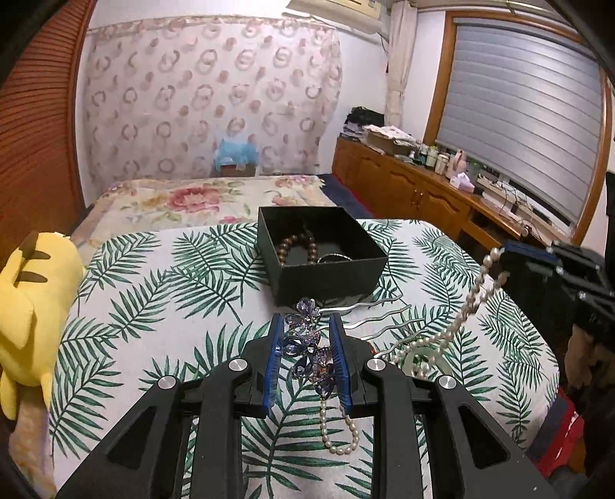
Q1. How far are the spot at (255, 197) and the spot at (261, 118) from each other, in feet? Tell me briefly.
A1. Around 3.7 feet.

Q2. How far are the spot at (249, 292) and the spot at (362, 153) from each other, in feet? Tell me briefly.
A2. Around 6.4 feet.

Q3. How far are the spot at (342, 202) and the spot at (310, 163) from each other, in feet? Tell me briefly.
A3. Around 3.6 feet.

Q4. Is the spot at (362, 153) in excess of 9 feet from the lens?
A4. No

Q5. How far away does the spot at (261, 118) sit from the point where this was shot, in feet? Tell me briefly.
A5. 5.8 feet.

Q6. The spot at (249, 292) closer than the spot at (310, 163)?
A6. Yes

